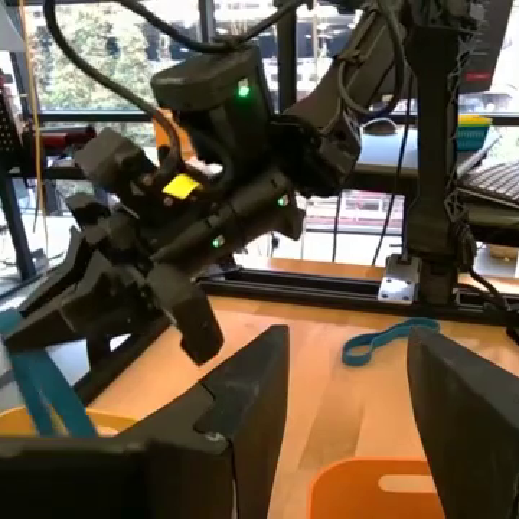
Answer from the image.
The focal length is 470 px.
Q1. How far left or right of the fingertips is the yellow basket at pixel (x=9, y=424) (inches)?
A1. Left: 9.7 inches

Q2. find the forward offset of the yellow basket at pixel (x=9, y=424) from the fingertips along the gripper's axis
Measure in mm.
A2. ~200 millimeters

